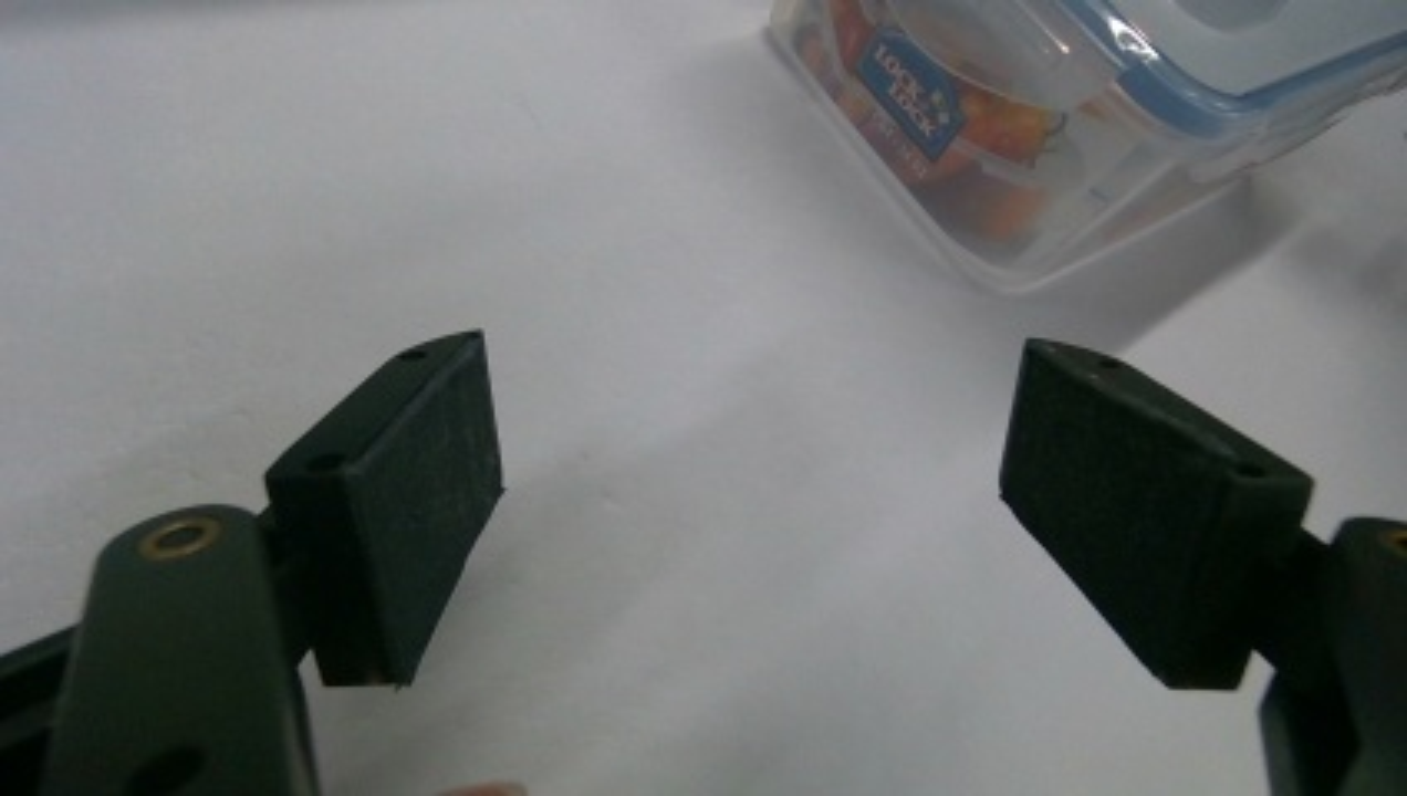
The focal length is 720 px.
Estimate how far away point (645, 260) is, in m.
0.161
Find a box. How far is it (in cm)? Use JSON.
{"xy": [1053, 117], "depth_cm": 15.3}
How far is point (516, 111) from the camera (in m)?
0.170
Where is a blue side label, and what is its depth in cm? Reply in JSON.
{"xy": [910, 84], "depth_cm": 17.9}
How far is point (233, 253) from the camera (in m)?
0.130
